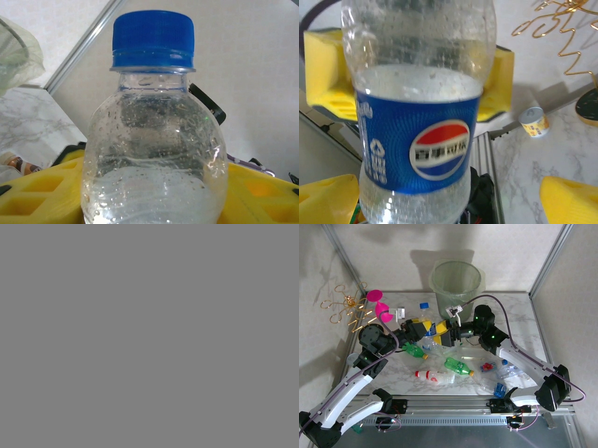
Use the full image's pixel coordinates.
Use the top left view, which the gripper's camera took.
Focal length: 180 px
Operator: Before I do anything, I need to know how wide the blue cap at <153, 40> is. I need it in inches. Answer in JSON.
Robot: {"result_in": 1.0}
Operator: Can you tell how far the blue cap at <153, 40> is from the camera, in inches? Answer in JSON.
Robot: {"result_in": 2.9}
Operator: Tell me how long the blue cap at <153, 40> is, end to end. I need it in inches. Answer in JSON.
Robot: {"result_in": 1.5}
